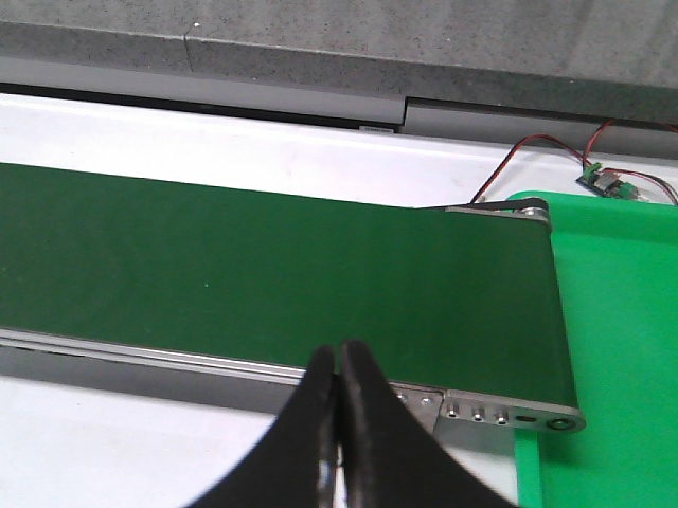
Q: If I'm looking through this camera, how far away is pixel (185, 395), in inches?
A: That's 14.2 inches.
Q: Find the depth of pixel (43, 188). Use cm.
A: 40.6 centimeters, roughly.
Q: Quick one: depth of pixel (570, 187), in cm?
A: Depth: 52.1 centimeters.
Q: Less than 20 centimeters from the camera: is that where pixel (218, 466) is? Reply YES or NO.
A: NO
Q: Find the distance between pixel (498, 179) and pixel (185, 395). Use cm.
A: Just about 35.8 centimeters.
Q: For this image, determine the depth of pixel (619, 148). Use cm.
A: Roughly 55.7 centimeters.
